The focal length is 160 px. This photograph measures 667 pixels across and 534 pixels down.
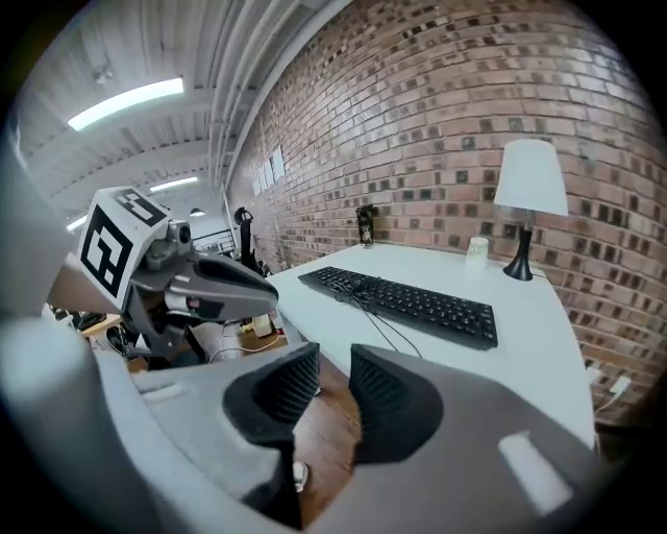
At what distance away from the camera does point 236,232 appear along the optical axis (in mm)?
4273

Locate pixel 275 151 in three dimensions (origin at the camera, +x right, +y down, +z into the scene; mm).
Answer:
(-593, -1150, 1326)

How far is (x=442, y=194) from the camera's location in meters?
0.505

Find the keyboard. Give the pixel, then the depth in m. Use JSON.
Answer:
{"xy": [401, 301], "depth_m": 0.276}

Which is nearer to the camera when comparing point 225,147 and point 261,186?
point 261,186

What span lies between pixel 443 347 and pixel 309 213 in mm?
1219

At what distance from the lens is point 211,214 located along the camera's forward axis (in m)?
4.049

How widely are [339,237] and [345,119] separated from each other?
0.710 meters

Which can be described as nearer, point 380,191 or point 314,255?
point 380,191

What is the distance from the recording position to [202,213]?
3.853 metres

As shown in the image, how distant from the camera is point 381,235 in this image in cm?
78.4

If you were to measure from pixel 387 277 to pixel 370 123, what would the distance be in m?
0.737

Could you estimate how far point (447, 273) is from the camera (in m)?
0.402

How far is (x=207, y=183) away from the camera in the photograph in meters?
3.614

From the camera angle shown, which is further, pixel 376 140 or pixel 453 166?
pixel 376 140

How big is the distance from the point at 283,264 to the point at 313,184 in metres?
1.227

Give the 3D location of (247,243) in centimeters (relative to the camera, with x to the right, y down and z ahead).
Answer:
(-87.2, -22.8, 145.4)

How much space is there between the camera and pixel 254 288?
0.493 feet
